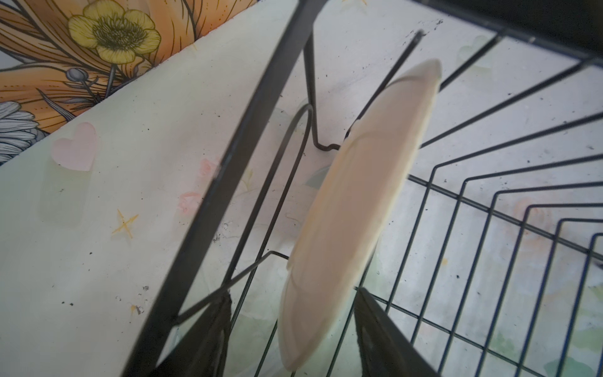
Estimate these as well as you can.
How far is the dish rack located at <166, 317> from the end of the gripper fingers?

2.1 inches

